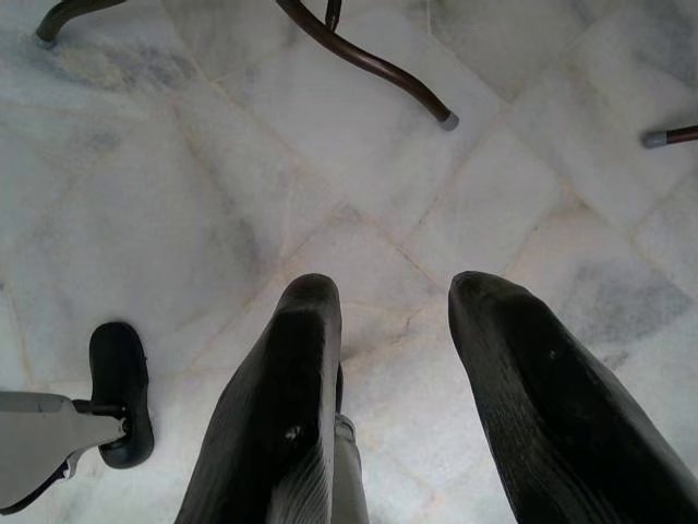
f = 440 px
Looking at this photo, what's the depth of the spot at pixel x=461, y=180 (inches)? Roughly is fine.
approximately 27 inches
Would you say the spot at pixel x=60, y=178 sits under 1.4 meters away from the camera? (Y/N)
Y
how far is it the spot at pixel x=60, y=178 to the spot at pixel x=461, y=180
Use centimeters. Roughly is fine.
approximately 61 centimeters
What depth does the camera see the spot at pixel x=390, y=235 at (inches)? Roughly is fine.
approximately 26 inches
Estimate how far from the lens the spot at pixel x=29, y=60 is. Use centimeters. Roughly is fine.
approximately 67 centimeters
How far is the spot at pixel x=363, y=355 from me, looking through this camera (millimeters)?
approximately 646 millimeters
